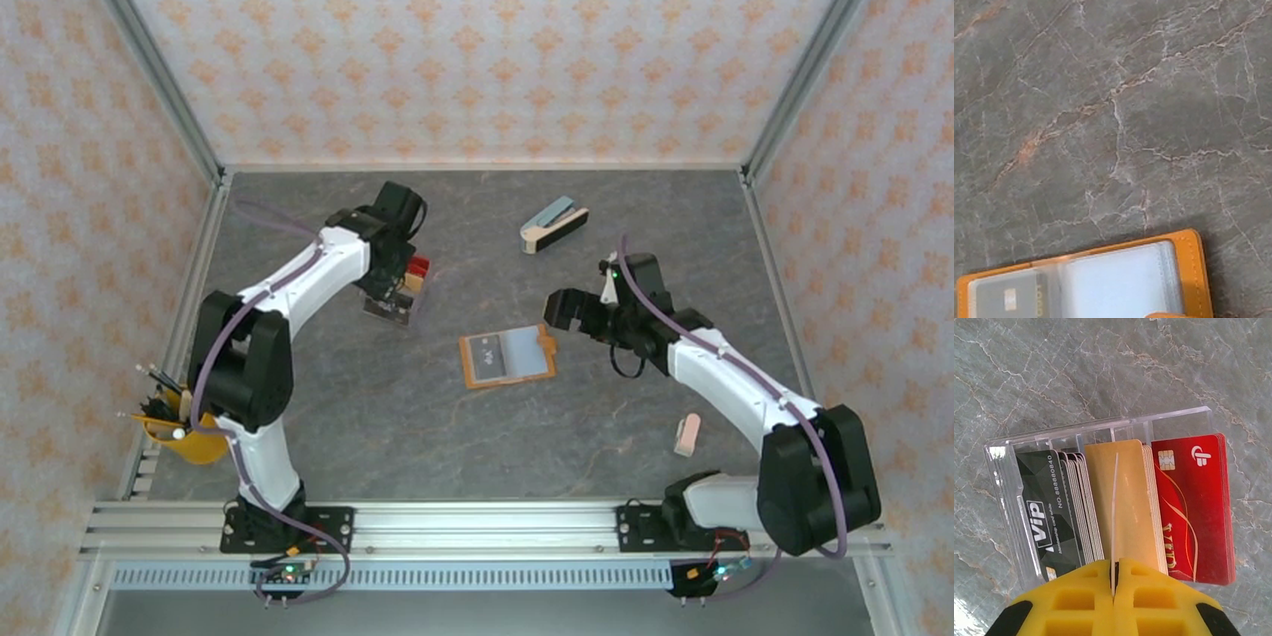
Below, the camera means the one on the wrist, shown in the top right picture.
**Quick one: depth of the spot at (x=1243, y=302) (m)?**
0.187 metres

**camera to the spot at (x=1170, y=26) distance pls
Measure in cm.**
23.5 centimetres

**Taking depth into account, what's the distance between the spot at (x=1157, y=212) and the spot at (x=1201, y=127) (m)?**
0.044 metres

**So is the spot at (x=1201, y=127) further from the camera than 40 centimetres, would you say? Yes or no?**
No

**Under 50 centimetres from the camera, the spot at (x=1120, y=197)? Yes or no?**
Yes

